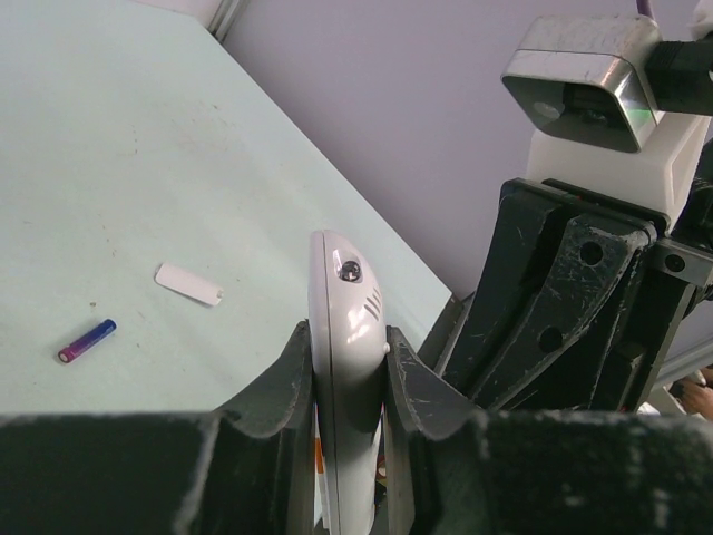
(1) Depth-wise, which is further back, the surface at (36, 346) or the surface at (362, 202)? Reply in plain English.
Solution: Checking the surface at (36, 346) against the surface at (362, 202), the farther from the camera turns out to be the surface at (362, 202).
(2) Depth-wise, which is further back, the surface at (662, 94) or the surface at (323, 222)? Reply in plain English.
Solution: Checking the surface at (662, 94) against the surface at (323, 222), the farther from the camera turns out to be the surface at (323, 222).
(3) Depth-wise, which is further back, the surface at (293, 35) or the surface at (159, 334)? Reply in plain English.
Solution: Checking the surface at (293, 35) against the surface at (159, 334), the farther from the camera turns out to be the surface at (293, 35).
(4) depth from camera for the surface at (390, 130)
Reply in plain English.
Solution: The camera is separated from the surface at (390, 130) by 0.800 metres.
